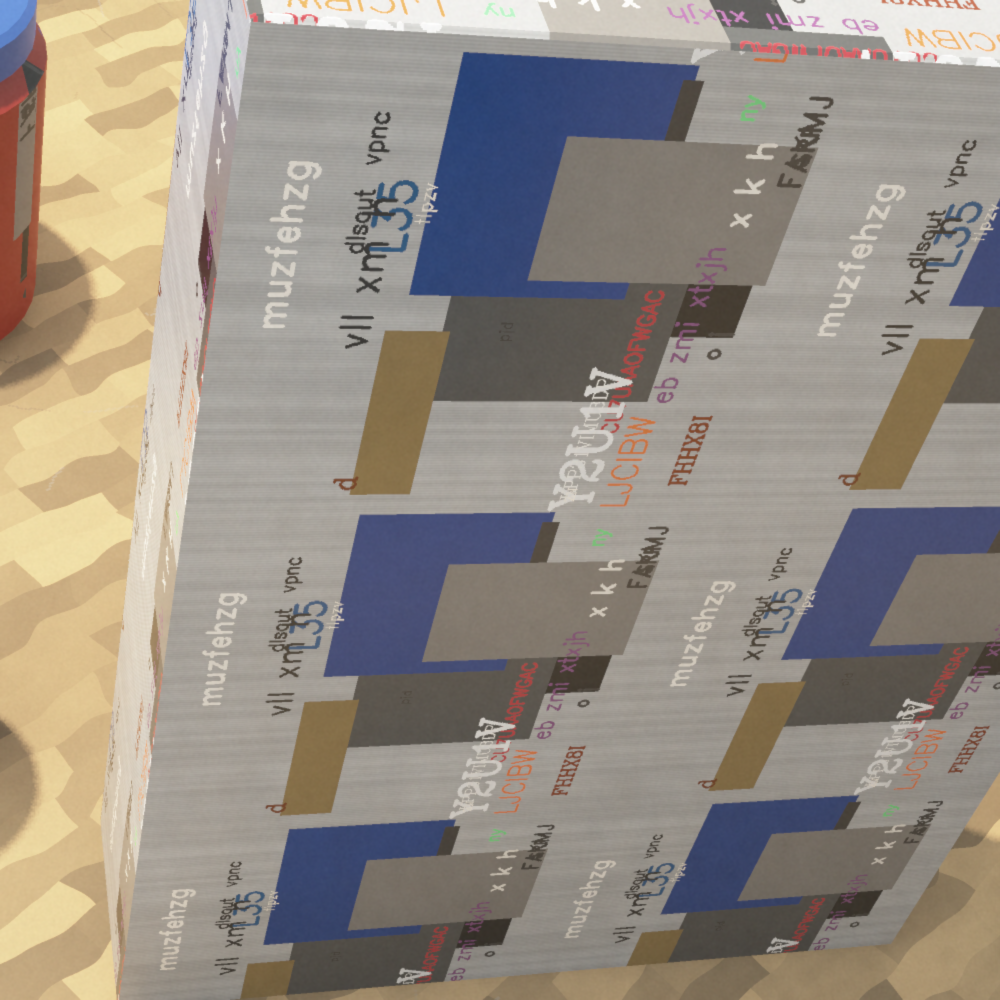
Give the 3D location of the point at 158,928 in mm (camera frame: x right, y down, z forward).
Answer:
(-75, 94, 435)

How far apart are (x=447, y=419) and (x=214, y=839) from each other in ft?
0.41

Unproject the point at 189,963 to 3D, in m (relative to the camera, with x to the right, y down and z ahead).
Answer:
(-0.070, 0.105, 0.448)

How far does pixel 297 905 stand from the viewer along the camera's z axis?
44.0cm

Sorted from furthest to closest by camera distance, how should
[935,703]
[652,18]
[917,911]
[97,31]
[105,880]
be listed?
[97,31] → [917,911] → [105,880] → [935,703] → [652,18]

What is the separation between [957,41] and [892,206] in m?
0.03

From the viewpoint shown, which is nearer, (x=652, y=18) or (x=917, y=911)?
(x=652, y=18)

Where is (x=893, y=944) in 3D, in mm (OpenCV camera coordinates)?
(102, 116, 515)

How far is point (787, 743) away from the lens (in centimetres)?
43.4

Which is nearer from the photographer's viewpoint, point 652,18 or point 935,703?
point 652,18

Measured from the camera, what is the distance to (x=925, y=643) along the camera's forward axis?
41.7cm

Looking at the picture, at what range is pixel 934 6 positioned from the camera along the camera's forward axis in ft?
1.03

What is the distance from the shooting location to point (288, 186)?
29.4 centimetres

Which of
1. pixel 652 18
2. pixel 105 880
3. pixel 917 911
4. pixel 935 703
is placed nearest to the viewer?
pixel 652 18

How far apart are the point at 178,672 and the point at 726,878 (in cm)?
16.2

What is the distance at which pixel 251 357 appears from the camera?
12.51 inches

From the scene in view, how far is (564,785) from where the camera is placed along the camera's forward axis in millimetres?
427

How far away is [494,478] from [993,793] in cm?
26.5

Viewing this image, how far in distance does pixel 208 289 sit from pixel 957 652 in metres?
0.19

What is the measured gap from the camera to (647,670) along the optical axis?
0.40 m

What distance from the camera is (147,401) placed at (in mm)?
389

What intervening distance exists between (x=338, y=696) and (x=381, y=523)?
50mm

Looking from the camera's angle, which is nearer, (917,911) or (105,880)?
(105,880)
